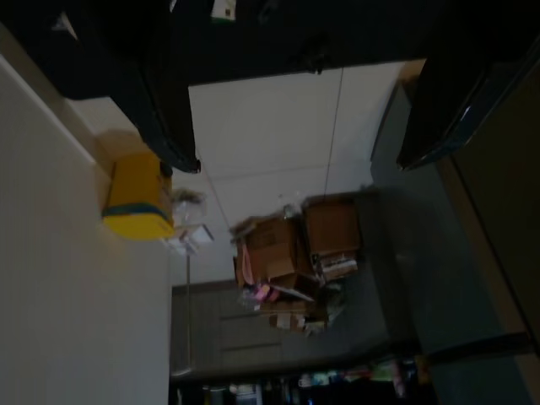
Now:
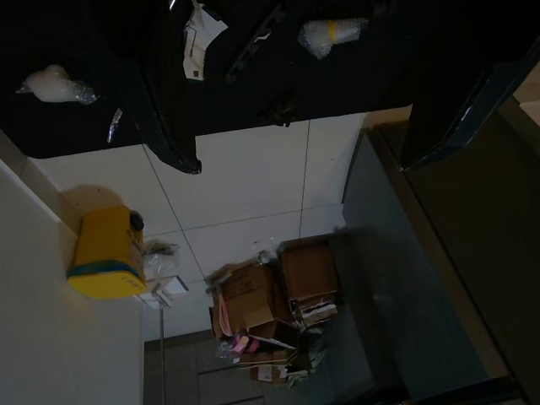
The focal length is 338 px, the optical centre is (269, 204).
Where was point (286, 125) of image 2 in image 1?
[318, 72]
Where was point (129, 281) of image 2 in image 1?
[158, 223]
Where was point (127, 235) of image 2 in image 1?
[157, 181]
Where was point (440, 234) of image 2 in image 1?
[470, 191]
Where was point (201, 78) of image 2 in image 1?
[233, 17]
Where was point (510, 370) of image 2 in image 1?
[528, 327]
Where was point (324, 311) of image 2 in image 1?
[344, 267]
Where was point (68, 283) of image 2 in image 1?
[103, 222]
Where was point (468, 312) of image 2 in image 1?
[491, 270]
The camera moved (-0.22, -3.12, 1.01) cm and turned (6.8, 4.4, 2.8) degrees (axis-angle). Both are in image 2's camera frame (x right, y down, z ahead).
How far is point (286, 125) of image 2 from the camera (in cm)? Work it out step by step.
Same point in image 1: (318, 72)
Lens distortion: small
Without the rotation = (318, 72) rotated by (-6.8, -4.4, -2.8) degrees = (285, 116)
Parallax in y = 116 - 125 = -9 px, too small to triangulate
Depth by eye ~ 97.9 cm
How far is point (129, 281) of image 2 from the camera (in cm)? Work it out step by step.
Same point in image 1: (158, 223)
Lens distortion: small
Without the rotation = (158, 223) rotated by (-6.8, -4.4, -2.8) degrees = (129, 271)
Parallax in y = 271 - 281 = -10 px
Pixels from centre = 271 - 204 = 67 px
Depth = (focal length * move down - pixels from centre * move ahead) / parallax = (338 * (-3.12) - 67 * 1.01) / (-10) = (-1054.56 - 67.67) / (-10) = -1122.23 / (-10) = 112.2 cm
